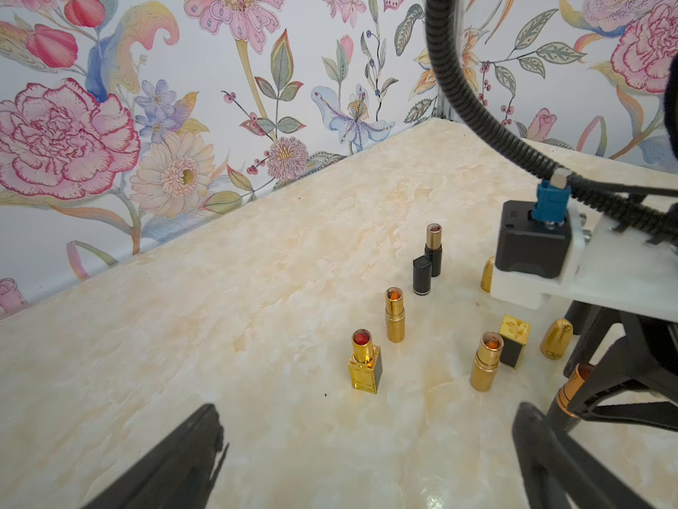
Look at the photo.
In this photo, of the spot at pixel [512, 484] and the spot at pixel [117, 341], the more distant one is the spot at pixel [117, 341].
The distance from the camera to the spot at pixel [217, 253] is 46 cm.
Checking the spot at pixel [530, 250] against the spot at pixel [78, 382], the farther from the camera turns out to be the spot at pixel [78, 382].
Relative to the camera, the spot at pixel [554, 483] sits at a depth of 8 cm.
The photo places the spot at pixel [563, 181] at a depth of 11 cm.
